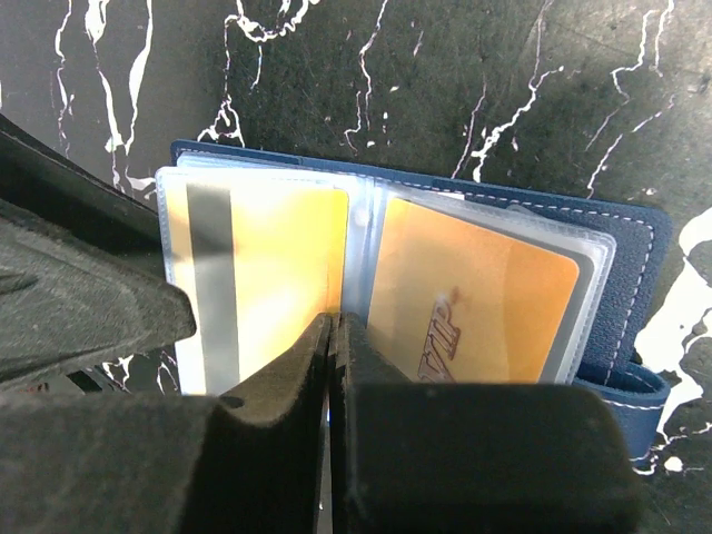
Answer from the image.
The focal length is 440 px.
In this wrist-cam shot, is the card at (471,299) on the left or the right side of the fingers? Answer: right
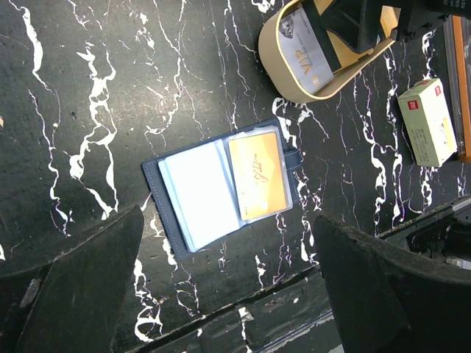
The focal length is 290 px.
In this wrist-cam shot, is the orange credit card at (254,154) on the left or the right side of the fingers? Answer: right
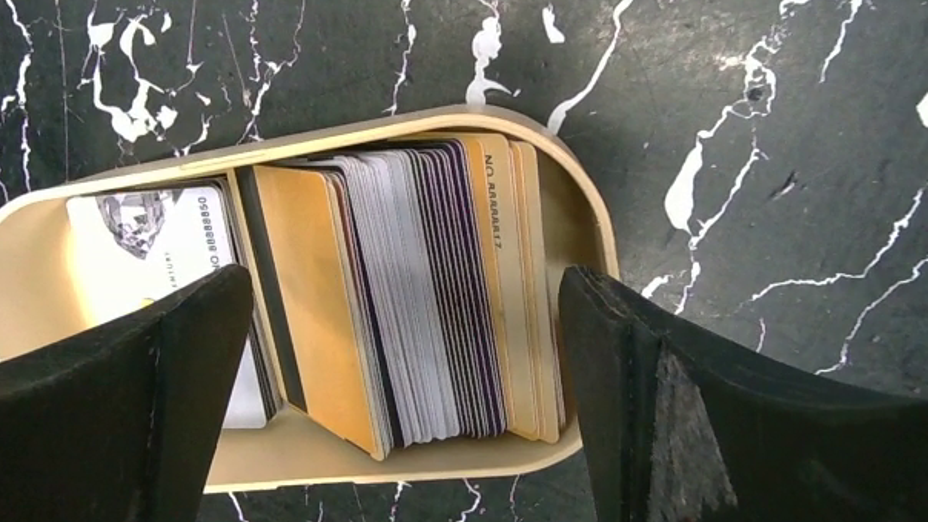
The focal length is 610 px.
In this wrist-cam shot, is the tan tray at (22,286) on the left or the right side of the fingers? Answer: left
